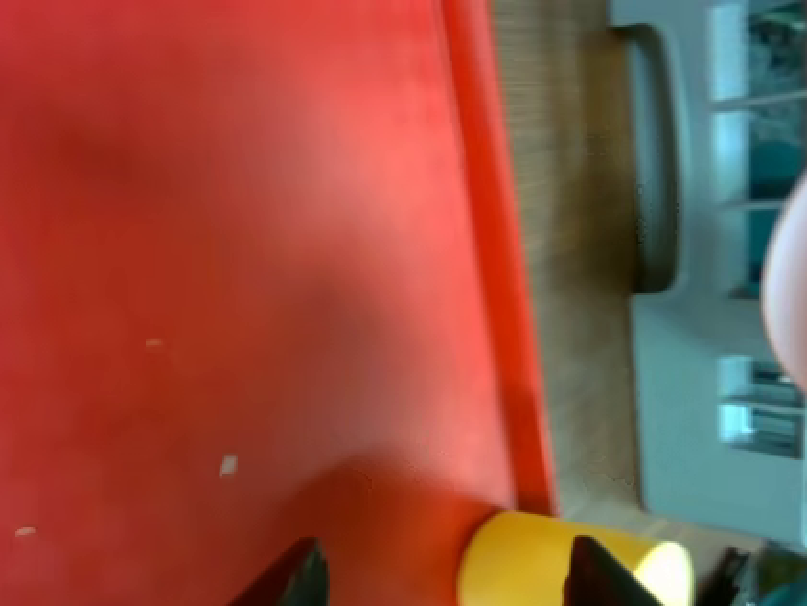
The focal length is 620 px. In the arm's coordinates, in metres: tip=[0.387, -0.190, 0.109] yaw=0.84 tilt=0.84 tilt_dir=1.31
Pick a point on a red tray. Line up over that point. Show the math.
Red tray: pixel (186, 344)
Going straight down, the gripper lands at: (155, 426)
Gap right in the picture ≈ 0.010 m
Gap up in the picture ≈ 0.024 m
Picture right, in the arm's axes = (cos(yaw), sin(yaw)) = (cos(0.84), sin(0.84)) = (0.667, 0.745)
Picture up, in the arm's axes = (-sin(yaw), cos(yaw)) = (-0.745, 0.667)
Move = gap right · picture right + gap up · picture up = 0.010 · (0.667, 0.745) + 0.024 · (-0.745, 0.667) = (-0.011, 0.023) m
Goal = tip + move = (0.387, -0.190) + (-0.011, 0.023) = (0.376, -0.167) m
Distance to move = √((-0.011)² + 0.023²) = 0.025 m
Lined up before moving (within 0.02 m)? 0.025 ≥ 0.02, so no
